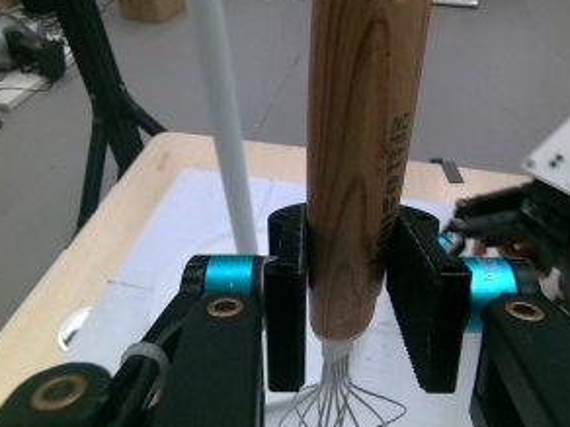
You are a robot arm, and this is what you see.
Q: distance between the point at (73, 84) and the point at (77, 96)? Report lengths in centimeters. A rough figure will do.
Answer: ~11 cm
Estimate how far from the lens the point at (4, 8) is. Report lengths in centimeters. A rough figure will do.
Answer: Roughly 259 cm.
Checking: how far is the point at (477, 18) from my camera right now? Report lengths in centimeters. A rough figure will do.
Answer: Estimated at 250 cm.
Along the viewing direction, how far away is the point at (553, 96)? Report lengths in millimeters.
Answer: 1882 mm, roughly.
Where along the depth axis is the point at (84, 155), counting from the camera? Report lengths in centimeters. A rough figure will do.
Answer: Looks like 165 cm.
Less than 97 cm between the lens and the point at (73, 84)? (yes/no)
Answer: No.
